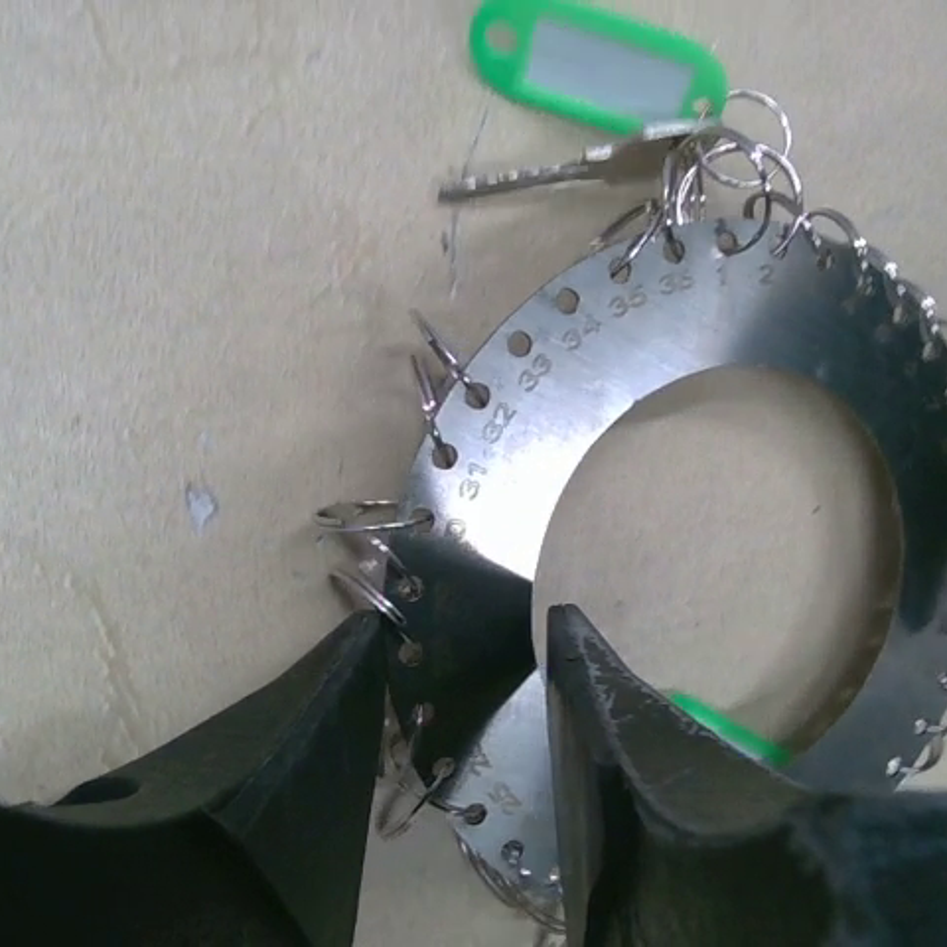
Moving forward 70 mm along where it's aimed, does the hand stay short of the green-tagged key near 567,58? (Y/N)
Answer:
Y.
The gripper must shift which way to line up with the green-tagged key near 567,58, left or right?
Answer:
I'd say right.
